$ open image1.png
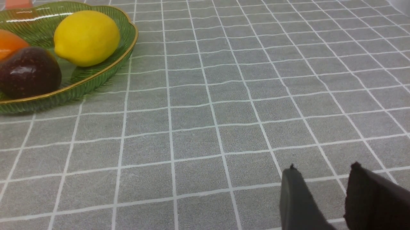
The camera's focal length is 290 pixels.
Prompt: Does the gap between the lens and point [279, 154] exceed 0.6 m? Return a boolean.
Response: False

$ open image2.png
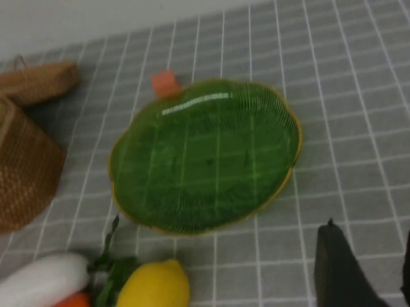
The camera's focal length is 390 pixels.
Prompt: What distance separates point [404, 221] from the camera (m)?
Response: About 0.393 m

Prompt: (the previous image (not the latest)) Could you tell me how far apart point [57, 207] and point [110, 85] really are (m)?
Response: About 0.171 m

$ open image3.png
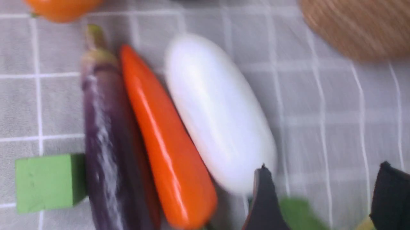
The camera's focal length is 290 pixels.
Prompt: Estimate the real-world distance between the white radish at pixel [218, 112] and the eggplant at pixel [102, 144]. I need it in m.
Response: About 0.087 m

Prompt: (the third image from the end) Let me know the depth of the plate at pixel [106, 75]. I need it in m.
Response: About 0.339 m

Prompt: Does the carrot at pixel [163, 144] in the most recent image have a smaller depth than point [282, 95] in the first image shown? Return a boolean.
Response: True

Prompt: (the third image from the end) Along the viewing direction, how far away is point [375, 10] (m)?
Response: About 0.527 m

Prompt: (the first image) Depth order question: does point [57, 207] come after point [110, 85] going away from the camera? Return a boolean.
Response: False

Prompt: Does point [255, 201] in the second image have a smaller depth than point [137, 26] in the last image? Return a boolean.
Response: False

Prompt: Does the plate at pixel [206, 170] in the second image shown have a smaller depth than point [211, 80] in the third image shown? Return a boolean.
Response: False

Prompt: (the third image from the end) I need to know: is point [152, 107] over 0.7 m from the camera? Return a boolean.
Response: False

